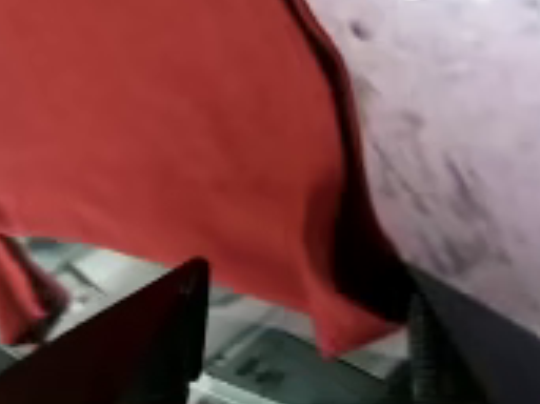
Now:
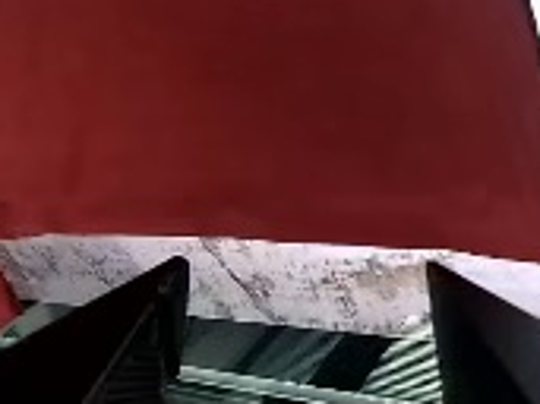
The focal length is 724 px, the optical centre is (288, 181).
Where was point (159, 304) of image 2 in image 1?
on the gripper
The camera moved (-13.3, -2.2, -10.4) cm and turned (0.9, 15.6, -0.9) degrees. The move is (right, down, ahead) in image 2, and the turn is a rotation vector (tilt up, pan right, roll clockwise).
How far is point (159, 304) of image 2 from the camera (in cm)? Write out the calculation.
In image 1: it moves with the camera, so can't triangulate
Depth by eye ~ 14.3 cm
